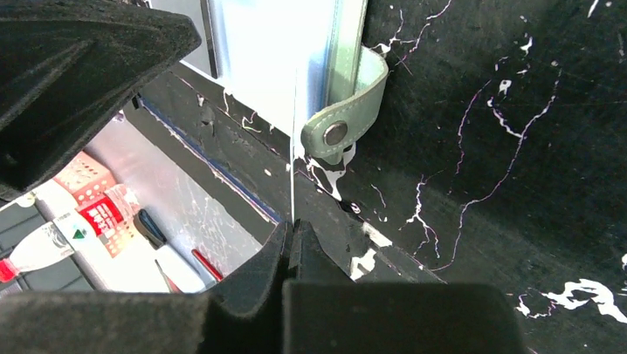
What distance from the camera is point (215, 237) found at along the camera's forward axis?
17.25 inches

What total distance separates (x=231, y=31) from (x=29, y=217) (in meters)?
2.95

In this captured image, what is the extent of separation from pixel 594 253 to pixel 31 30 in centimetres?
18.1

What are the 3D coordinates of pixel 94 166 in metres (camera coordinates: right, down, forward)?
(-0.416, -0.021, 0.716)

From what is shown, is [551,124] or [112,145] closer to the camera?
[551,124]

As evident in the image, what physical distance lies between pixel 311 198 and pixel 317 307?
20.4cm

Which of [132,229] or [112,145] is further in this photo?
[132,229]

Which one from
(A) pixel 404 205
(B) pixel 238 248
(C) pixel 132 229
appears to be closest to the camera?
(A) pixel 404 205

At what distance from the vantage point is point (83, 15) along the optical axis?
106mm

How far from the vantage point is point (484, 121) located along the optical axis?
0.13 m

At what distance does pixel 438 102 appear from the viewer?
0.444 feet

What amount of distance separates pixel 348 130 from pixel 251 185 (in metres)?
0.17

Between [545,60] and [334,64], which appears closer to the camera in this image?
[545,60]

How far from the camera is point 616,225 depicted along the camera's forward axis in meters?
0.11

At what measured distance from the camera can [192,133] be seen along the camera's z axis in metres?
0.32

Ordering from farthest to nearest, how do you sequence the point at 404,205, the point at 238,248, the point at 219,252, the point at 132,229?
1. the point at 132,229
2. the point at 219,252
3. the point at 238,248
4. the point at 404,205

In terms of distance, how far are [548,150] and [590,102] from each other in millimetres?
19

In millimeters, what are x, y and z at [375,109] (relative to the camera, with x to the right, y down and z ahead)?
(23, -25, 141)

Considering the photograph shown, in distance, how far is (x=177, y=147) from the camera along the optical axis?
0.36m

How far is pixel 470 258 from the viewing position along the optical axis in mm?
164

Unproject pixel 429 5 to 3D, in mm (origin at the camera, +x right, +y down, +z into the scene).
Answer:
(36, -54, 120)

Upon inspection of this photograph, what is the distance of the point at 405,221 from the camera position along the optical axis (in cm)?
18.2

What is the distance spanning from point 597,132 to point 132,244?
0.85 m
